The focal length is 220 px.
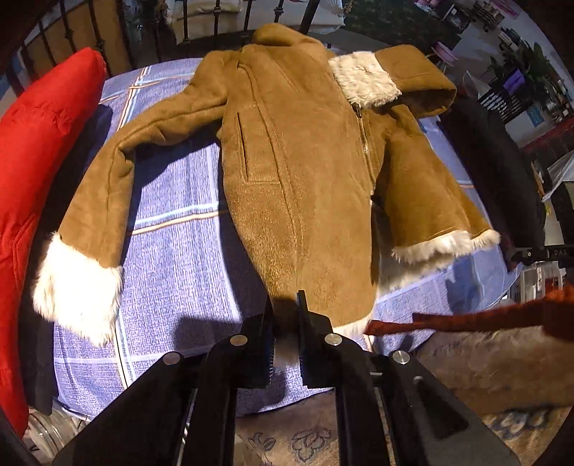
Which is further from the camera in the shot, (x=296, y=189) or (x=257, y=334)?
(x=296, y=189)

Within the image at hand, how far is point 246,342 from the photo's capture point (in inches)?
2.81

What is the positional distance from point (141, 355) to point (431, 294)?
416mm

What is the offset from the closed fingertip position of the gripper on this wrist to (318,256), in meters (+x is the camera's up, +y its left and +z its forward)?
(0.025, -0.020, 0.005)

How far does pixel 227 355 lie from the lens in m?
0.065

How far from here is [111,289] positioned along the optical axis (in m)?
0.192

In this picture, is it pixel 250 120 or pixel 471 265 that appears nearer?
pixel 250 120

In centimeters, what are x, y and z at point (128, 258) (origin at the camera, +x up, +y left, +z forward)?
(-2.1, 19.9, 22.5)

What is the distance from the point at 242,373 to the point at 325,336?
3.3cm

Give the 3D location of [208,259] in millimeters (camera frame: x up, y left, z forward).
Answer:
(-21, 92, 247)

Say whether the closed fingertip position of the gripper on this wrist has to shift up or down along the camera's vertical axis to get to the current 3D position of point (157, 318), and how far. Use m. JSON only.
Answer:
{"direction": "down", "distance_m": 0.055}

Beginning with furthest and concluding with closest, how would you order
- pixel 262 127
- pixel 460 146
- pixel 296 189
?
pixel 460 146
pixel 262 127
pixel 296 189

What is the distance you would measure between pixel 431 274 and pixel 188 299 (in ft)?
1.165

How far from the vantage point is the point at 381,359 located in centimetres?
6.4

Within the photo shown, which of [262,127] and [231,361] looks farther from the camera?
[262,127]

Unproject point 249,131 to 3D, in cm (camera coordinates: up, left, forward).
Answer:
(8.7, 3.0, 15.6)

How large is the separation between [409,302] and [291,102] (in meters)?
0.295

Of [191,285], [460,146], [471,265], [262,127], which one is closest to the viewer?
[262,127]

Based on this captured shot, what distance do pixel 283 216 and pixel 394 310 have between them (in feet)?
0.771

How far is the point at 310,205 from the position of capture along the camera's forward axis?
0.136 meters

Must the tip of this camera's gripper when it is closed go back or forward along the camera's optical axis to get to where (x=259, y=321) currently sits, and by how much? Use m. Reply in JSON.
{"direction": "back", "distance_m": 0.045}

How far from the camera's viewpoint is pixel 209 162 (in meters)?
0.281

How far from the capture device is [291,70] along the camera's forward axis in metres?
0.166

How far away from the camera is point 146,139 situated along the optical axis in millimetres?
196

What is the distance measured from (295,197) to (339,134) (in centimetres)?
8.3

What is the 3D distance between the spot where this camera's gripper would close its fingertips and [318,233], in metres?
0.045

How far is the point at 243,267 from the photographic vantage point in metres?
0.253
